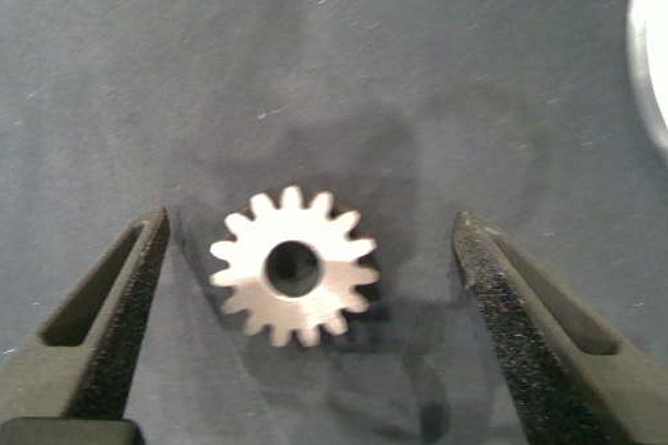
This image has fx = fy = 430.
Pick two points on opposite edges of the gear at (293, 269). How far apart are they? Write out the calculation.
True span ≈ 3.7 cm
Edges: (293, 187), (293, 331)
Apparent span = 331 − 187 = 144 px
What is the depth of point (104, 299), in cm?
9.0
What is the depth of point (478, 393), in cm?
13.7
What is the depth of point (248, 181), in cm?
13.1
